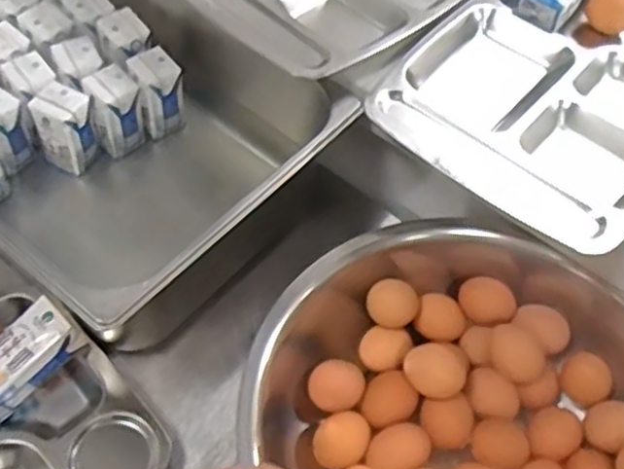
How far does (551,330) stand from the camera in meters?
0.625

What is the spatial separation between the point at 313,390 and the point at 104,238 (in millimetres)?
264

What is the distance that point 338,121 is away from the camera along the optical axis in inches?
25.64

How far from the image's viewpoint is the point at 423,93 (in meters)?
0.647

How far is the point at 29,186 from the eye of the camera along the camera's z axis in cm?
71.9

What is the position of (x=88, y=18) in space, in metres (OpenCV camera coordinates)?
(-0.238, -0.229, 0.761)

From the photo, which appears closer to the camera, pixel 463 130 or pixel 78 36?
pixel 463 130

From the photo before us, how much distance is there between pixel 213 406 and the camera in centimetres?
63.7

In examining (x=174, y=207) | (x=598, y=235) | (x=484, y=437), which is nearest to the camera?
(x=598, y=235)

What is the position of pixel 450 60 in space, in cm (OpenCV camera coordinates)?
(13.4, -16.7, 68.6)

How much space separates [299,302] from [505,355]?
18.8 cm

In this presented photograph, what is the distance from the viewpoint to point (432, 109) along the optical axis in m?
0.634

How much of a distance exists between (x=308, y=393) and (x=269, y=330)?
0.262ft

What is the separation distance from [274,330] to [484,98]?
292 mm

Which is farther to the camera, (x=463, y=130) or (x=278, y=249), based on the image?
(x=278, y=249)

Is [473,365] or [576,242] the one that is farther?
[473,365]

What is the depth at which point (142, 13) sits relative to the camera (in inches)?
31.24

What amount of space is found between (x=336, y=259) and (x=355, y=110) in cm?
14.7

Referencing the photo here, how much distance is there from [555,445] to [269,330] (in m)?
0.258

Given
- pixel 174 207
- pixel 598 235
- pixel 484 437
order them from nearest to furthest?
pixel 598 235 → pixel 484 437 → pixel 174 207

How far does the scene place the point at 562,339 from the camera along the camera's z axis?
0.622 m

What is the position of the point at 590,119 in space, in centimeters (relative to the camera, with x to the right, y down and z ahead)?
(25.3, -10.4, 64.6)

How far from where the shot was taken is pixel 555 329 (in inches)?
24.64
